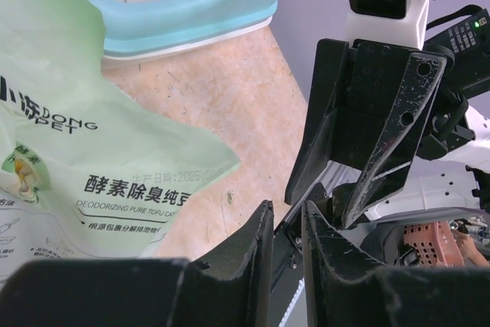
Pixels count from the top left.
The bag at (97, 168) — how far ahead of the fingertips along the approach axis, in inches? 1.4 inches
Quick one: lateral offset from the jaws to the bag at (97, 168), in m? left: 0.116 metres
